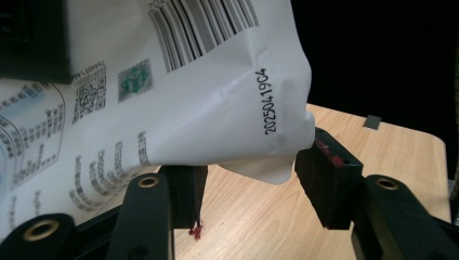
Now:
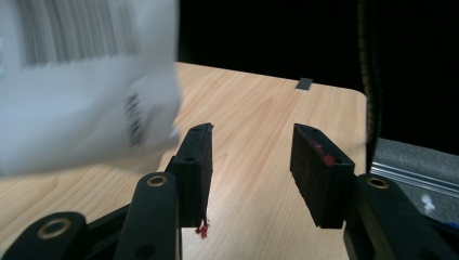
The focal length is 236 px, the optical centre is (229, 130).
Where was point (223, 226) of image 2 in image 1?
out of view
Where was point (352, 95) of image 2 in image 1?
[427, 140]
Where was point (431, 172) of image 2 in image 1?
out of view
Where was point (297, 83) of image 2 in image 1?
[364, 121]
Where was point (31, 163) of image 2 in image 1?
moved
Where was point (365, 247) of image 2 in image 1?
on the gripper
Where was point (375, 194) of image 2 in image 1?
on the gripper
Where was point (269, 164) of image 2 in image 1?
hidden
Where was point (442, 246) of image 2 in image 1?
on the gripper
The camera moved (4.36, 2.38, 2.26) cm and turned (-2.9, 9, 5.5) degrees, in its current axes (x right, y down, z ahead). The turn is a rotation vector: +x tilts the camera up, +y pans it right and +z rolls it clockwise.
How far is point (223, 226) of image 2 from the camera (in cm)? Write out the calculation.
Match in image 1: out of view, so can't triangulate
Depth ≈ 17.9 cm
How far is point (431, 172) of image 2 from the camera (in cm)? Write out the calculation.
Match in image 1: out of view, so can't triangulate
Depth ≈ 104.6 cm
